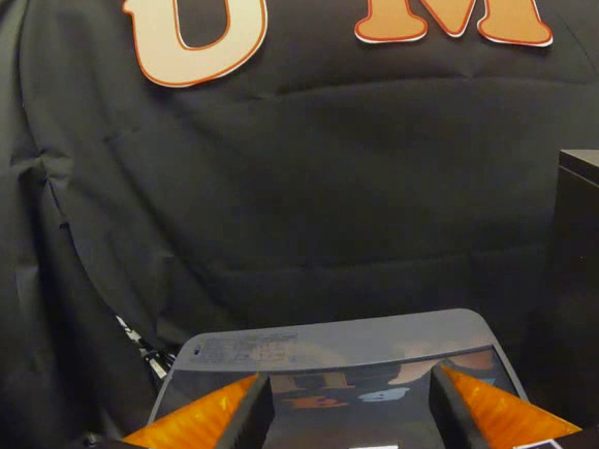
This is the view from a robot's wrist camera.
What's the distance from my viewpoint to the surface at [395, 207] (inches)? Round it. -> 23 in.
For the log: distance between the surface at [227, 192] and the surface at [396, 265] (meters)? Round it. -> 0.37 m.
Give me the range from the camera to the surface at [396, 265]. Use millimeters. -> 642 mm.
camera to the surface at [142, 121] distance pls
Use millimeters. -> 599 mm.
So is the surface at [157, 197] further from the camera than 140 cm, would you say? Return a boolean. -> False
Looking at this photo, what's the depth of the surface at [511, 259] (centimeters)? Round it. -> 60 cm.
